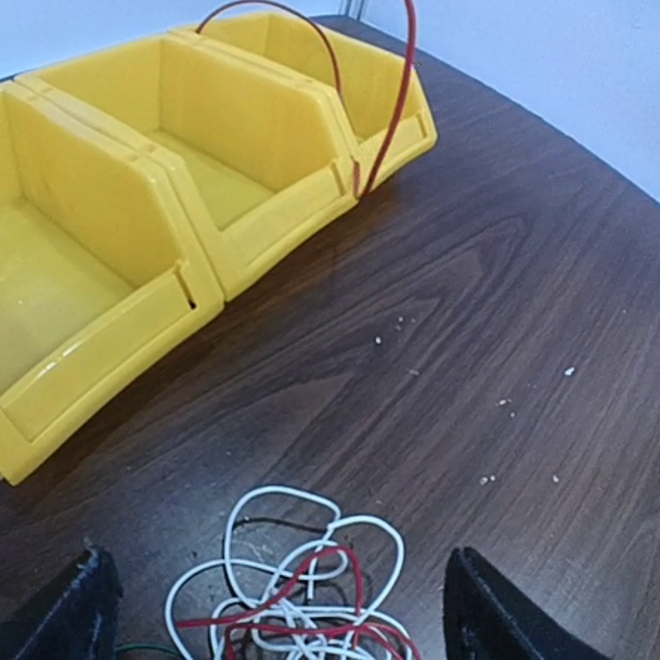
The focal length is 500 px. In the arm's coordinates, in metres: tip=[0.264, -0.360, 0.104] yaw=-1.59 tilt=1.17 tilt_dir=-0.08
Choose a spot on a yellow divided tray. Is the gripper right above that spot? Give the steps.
Yellow divided tray: at (33, 259)
Going straight down, the gripper lands at: (243, 626)
Offset right in the picture ~ -0.126 m
Offset up in the picture ~ 0.169 m
Picture right, in the arm's axes = (cos(yaw), sin(yaw)) = (cos(-1.59), sin(-1.59)) = (-0.019, -1.000)
Picture up, in the arm's axes = (-sin(yaw), cos(yaw)) = (1.000, -0.019)
Move = offset right * picture right + offset up * picture up = -0.126 * (-0.019, -1.000) + 0.169 * (1.000, -0.019) = (0.171, 0.123) m
Goal = tip + move = (0.264, -0.360) + (0.171, 0.123) = (0.435, -0.237) m
Length of the move = sqrt(0.171**2 + 0.123**2) = 0.211 m
Lined up (within 0.02 m)? 0.211 >= 0.02, so no
